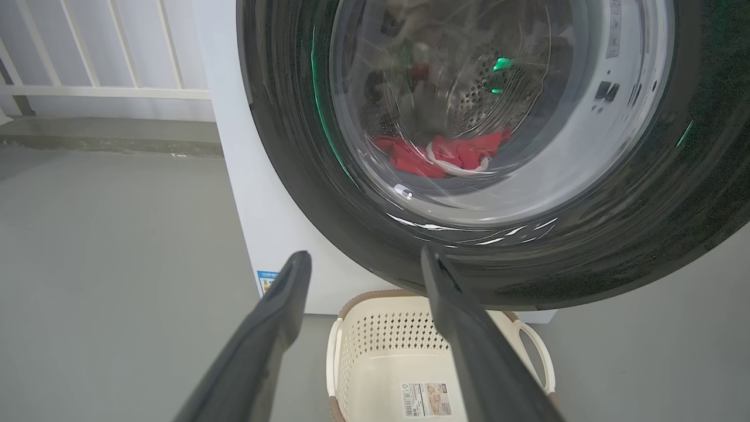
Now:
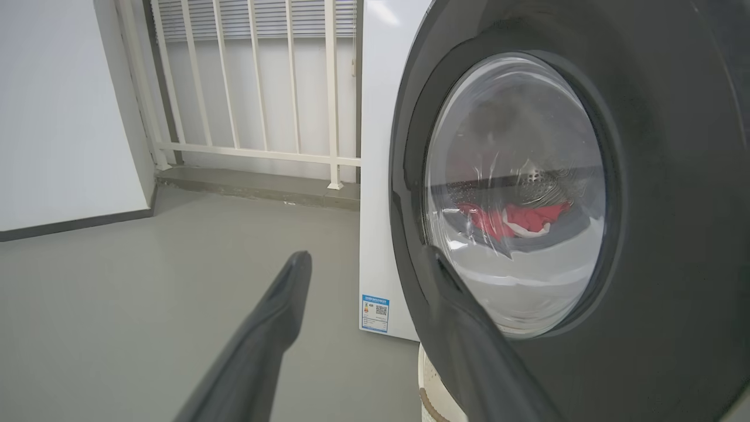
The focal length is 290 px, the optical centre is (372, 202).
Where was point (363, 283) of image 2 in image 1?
[254, 255]
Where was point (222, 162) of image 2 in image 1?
[83, 108]
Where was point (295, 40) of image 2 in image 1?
out of view
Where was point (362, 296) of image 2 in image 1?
[258, 273]
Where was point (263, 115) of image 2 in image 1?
[122, 37]
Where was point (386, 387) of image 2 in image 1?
[298, 376]
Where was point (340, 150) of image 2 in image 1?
hidden
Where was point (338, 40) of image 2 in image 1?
out of view
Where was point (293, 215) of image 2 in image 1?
[184, 170]
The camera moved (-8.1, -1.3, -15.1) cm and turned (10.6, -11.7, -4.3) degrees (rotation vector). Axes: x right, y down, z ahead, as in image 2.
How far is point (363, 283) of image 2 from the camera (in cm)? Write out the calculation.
In image 1: (254, 255)
Lens distortion: small
Without the rotation = (254, 255) rotated by (-10.6, 11.7, 4.3) degrees = (309, 301)
Shift in x = 309 - 363 = -54 px
Pixels from centre = 309 - 372 = -63 px
Depth = (focal length * move right - pixels from centre * move ahead) / shift = (290 * (-8.1) - (-63) * (-15.1)) / (-54) = (-2349 - 951.3) / (-54) = -3300.3 / (-54) = 61.1 cm
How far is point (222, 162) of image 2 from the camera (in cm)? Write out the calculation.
In image 1: (83, 108)
Lens distortion: too large to triangulate
Depth: about 144.0 cm
